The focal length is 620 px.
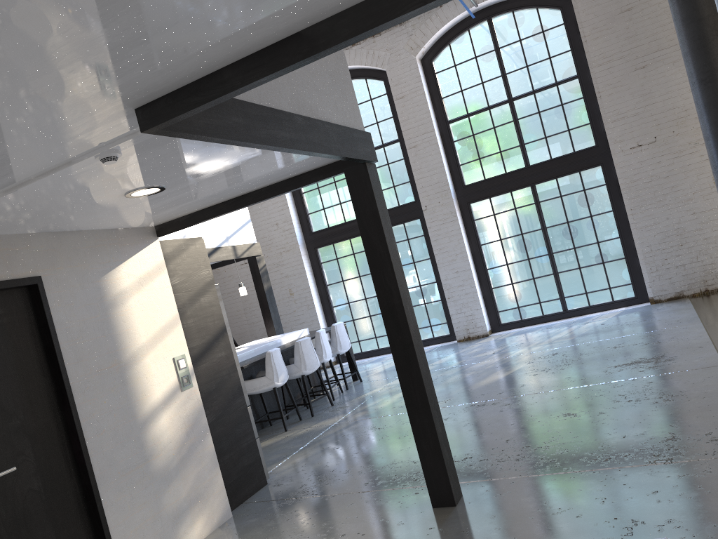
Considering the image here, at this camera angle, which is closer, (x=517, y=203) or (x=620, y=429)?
(x=620, y=429)

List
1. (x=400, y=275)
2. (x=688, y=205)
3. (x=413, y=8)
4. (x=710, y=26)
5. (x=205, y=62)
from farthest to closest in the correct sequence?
(x=688, y=205), (x=710, y=26), (x=400, y=275), (x=205, y=62), (x=413, y=8)

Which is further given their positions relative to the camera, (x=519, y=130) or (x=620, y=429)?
(x=519, y=130)

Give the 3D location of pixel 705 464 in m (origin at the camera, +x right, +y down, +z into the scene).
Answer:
(1.96, 1.05, 3.52)

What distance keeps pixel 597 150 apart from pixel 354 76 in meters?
4.30

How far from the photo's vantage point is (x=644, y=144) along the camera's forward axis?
8983 mm

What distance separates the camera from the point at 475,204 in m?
10.4

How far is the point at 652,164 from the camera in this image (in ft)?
29.4

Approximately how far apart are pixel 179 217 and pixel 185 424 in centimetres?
152

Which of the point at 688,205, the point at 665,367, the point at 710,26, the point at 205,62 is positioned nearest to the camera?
the point at 205,62

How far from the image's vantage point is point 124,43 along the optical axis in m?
1.63

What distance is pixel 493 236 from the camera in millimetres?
10332

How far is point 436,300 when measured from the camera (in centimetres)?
1086

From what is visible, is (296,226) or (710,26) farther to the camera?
(296,226)

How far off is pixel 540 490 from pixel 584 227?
6801 mm

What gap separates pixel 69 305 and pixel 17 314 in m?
0.32

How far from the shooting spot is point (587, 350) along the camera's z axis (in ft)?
23.7

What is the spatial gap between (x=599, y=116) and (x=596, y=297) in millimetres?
2777

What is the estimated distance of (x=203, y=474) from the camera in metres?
4.57

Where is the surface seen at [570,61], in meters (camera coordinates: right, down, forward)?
(3.24, -3.34, 9.54)

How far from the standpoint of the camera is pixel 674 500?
3196 millimetres

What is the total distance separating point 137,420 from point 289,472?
5.82ft

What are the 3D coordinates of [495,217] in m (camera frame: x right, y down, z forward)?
(2.25, -1.02, 10.28)
